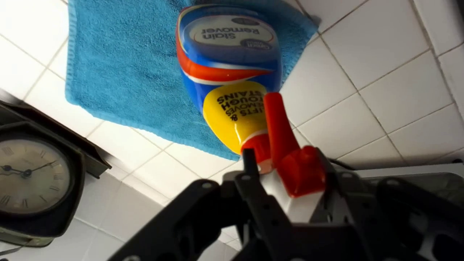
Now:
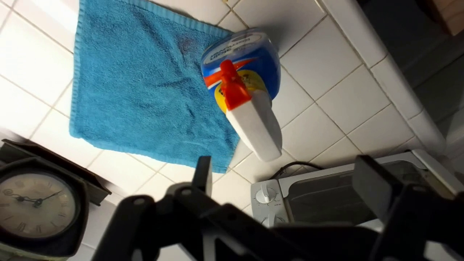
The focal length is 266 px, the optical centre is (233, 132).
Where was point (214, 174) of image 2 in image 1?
[225, 160]
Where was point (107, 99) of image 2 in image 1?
[108, 64]
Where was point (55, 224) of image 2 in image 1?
[45, 200]
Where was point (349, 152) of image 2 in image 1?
[386, 153]
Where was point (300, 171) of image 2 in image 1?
hidden
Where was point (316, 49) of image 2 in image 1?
[372, 24]
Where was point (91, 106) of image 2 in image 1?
[90, 70]
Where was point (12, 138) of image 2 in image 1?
[4, 98]
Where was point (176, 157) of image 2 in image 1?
[185, 137]
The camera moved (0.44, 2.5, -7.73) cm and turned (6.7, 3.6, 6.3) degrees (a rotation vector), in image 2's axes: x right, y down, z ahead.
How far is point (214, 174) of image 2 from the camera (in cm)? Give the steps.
Same point in image 1: (225, 160)
Lens distortion: small
Corrected for the turn = (225, 160) rotated by (-6.7, -3.6, -6.3) degrees = (213, 194)
Shift in y = 194 - 174 = 20 px
Pixels from centre = 194 - 132 = 62 px
Depth = (focal length · move down - pixels from centre · move ahead) / shift = (266 · 2.5 - 62 · (-7.73)) / 20 = (665 - (-479.26)) / 20 = 1144.26 / 20 = 57.2 cm
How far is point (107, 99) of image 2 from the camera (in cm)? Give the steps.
Same point in image 1: (108, 64)
Lens distortion: small
Corrected for the turn = (108, 64) rotated by (-6.7, -3.6, -6.3) degrees = (85, 110)
Shift in x = 85 - 107 = -22 px
Pixels from centre = 85 - 233 = -148 px
Depth = (focal length · move right - pixels from centre · move ahead) / shift = (266 · 0.44 - (-148) · (-7.73)) / (-22) = (117.04 - 1144.04) / (-22) = -1027 / (-22) = 46.7 cm
